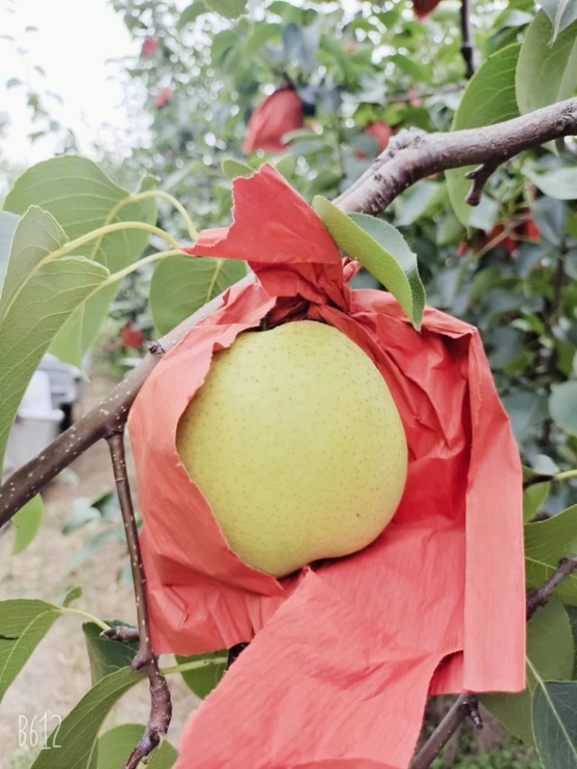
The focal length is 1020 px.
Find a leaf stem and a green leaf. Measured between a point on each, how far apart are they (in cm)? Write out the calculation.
Leaf stem: pixel (110, 230), depth: about 39.2 cm
Green leaf: pixel (79, 218), depth: about 46.1 cm
Difference across the image: about 3.0 cm
Depth difference = 46.1 - 39.2 = 6.9 cm
Distance = sqrt(difference across the image^2 + depth difference^2) = sqrt(3.0^2 + 6.9^2) = 7.5 cm
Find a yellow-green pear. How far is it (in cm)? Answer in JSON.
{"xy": [294, 445], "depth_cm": 35.1}
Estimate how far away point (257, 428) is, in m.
0.35
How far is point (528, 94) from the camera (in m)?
0.45
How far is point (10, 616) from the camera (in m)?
0.43
